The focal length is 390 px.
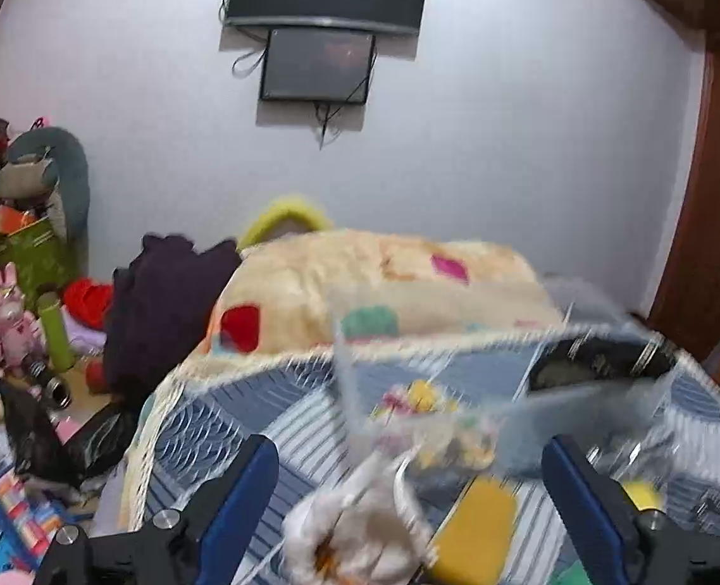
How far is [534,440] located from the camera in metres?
0.218

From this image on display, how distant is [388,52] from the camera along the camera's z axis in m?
1.334

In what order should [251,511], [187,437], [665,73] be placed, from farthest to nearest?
[665,73]
[187,437]
[251,511]

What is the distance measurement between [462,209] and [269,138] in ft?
2.862

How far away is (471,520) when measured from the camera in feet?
0.574

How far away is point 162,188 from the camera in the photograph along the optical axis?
4.593ft

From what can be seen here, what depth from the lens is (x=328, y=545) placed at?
144 mm

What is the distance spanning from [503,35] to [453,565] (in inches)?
71.51

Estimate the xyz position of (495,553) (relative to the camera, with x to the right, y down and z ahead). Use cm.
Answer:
(6.6, 13.2, 15.6)

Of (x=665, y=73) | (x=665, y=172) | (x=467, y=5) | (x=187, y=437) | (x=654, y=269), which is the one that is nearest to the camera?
(x=187, y=437)

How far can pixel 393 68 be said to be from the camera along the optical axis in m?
1.363

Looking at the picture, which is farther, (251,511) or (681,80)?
(681,80)

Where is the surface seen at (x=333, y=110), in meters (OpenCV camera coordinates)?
(-0.118, -0.707, 1.401)

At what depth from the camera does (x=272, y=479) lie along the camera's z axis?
10.3 cm

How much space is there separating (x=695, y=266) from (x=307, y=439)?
93.34 inches

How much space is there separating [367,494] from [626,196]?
223.0 cm

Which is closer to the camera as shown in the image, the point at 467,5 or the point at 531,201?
the point at 467,5

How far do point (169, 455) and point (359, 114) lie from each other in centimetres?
143.6

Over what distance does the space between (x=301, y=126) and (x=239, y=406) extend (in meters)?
1.340

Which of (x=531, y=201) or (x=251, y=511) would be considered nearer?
(x=251, y=511)

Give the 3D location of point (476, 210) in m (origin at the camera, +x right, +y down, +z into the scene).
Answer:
(0.508, -0.377, 1.664)

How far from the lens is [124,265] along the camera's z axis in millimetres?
1488

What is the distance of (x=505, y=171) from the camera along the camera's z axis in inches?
63.22
